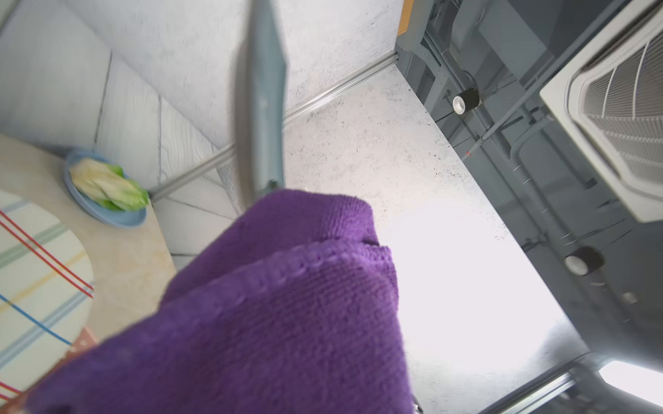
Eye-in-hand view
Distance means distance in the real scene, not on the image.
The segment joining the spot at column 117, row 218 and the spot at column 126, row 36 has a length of 36.7 cm.
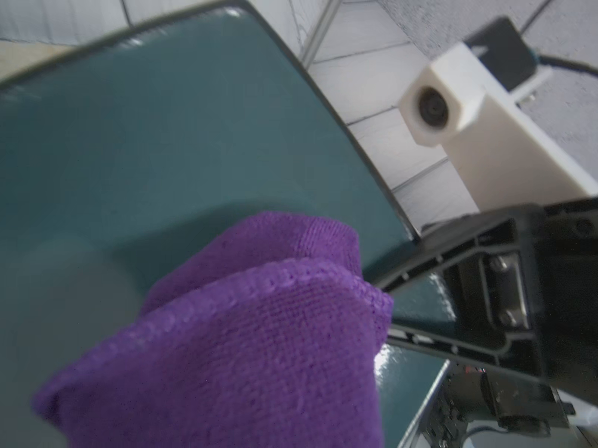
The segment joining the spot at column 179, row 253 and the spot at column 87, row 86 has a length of 6.5 cm.
